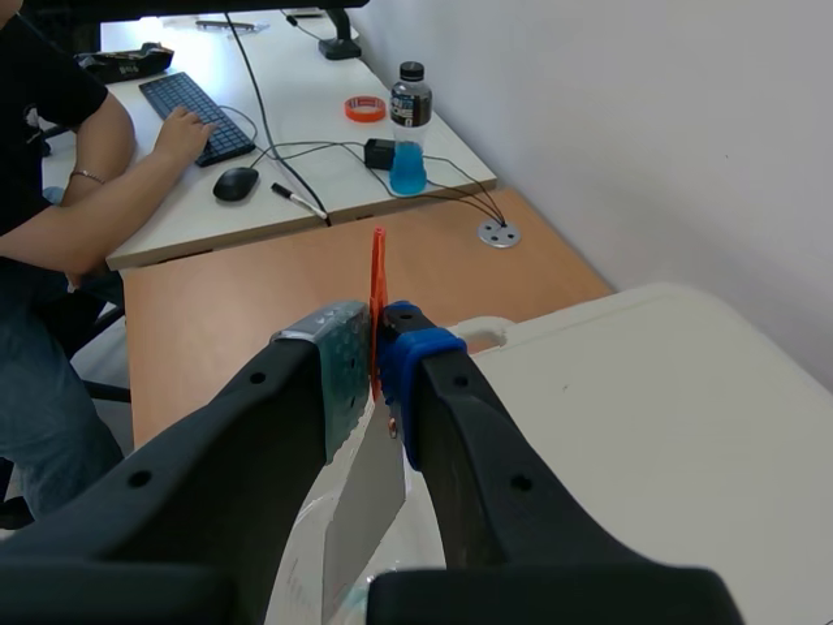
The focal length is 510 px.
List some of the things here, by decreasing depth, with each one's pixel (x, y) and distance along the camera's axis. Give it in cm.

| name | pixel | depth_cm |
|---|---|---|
| black keyboard | [228, 141] | 100.8 |
| black power adapter | [379, 154] | 96.5 |
| black computer mouse | [233, 185] | 89.5 |
| plastic water bottle | [411, 99] | 81.3 |

